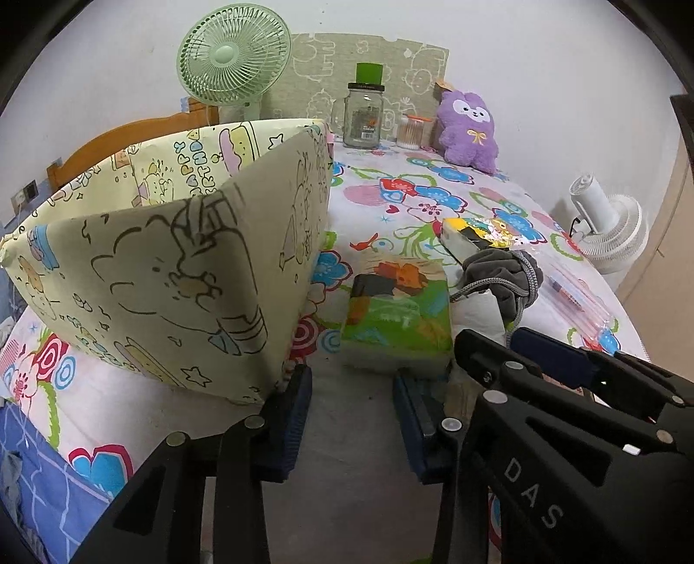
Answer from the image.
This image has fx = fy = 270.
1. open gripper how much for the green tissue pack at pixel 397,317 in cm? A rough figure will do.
approximately 5 cm
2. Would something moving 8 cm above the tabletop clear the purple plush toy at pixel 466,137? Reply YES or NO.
NO
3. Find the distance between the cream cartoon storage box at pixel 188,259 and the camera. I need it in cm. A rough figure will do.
approximately 5 cm
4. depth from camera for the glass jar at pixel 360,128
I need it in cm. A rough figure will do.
approximately 44 cm
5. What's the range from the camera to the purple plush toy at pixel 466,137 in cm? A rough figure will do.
approximately 43 cm
